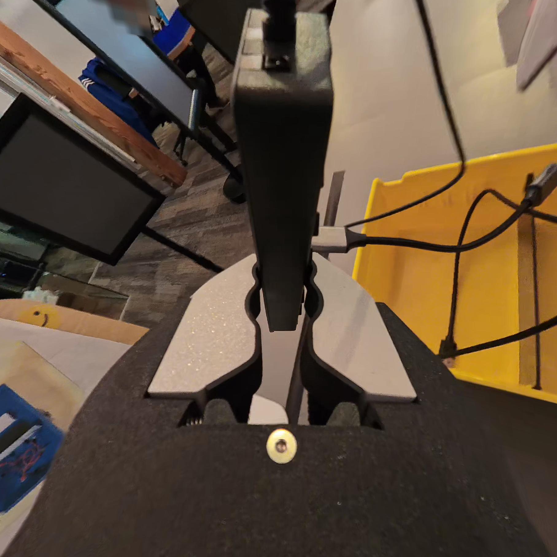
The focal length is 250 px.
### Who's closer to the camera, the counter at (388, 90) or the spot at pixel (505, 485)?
spot at pixel (505, 485)

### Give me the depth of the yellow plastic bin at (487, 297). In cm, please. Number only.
27

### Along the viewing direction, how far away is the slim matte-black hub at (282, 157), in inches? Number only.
2

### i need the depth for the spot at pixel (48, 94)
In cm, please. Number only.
197

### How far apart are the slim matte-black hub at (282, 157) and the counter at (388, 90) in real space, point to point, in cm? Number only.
66

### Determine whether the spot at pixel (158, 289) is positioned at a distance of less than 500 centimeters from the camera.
Yes.

